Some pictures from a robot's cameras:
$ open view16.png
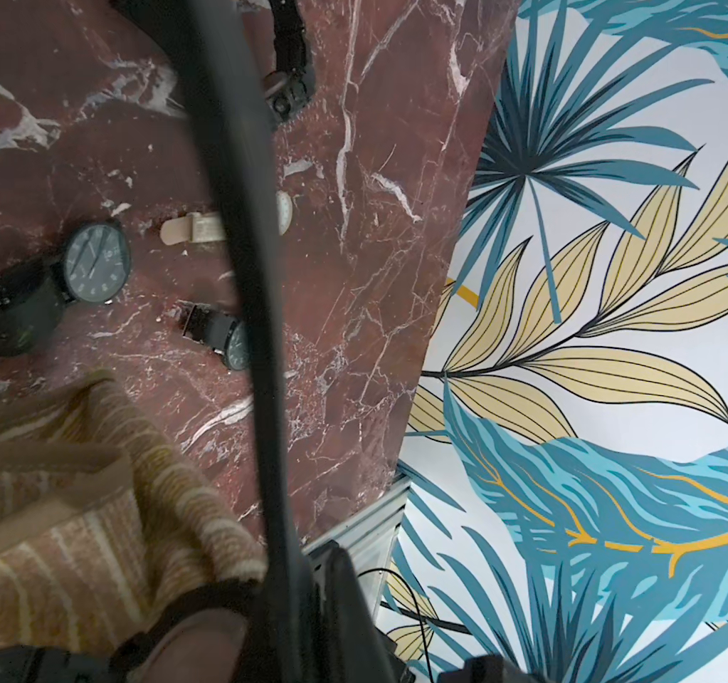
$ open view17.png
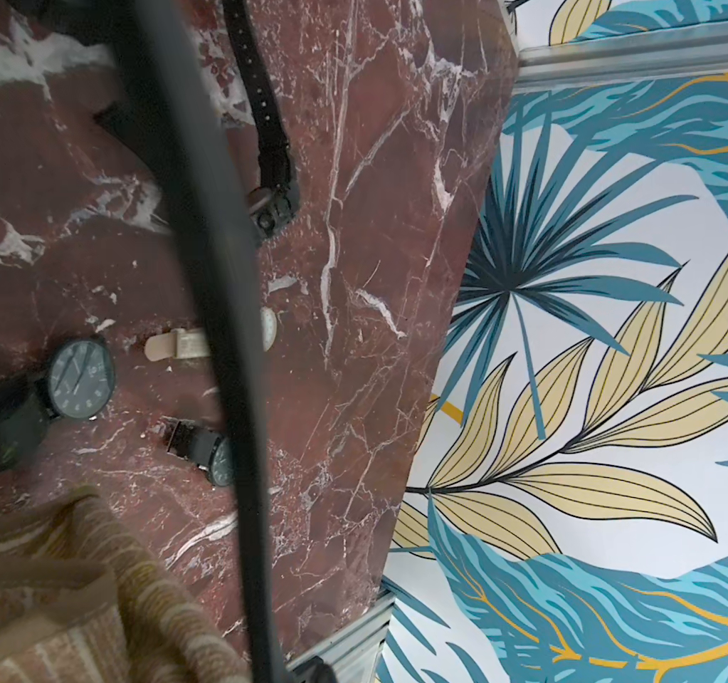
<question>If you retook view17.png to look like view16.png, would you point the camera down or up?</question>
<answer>down</answer>
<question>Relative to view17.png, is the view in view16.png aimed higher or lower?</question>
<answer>lower</answer>
